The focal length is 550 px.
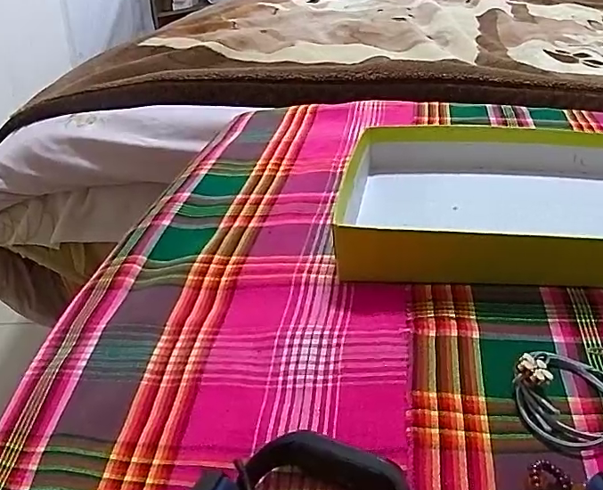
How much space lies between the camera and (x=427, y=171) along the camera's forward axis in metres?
0.39

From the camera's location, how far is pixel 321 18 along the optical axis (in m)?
1.24

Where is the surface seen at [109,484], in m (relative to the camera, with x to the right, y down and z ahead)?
(-0.082, 0.092, 0.199)

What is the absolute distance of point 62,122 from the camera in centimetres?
71.0

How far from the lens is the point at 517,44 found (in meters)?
1.00

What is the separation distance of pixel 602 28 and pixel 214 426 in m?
1.39

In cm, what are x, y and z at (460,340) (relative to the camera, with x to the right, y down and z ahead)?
(7.3, 4.4, 24.1)

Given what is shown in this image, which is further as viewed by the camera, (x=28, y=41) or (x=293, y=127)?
(x=28, y=41)

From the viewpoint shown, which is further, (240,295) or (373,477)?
(240,295)

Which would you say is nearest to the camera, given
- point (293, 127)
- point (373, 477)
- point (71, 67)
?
point (373, 477)

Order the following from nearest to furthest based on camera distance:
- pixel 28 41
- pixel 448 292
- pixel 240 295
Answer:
pixel 448 292 < pixel 240 295 < pixel 28 41

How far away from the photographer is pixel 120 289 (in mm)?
311

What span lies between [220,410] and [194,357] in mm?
38

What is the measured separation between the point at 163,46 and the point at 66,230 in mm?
389

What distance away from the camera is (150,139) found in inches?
26.16

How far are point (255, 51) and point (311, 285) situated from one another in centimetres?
72.0

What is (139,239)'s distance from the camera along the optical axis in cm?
35.2

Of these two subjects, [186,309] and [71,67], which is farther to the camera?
[71,67]

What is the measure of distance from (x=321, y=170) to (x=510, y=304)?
20.0 cm

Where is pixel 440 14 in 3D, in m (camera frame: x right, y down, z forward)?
(0.305, -0.562, 1.207)

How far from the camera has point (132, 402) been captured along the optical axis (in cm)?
23.7

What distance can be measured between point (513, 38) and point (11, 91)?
146.0 centimetres

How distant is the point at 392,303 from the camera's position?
272 millimetres
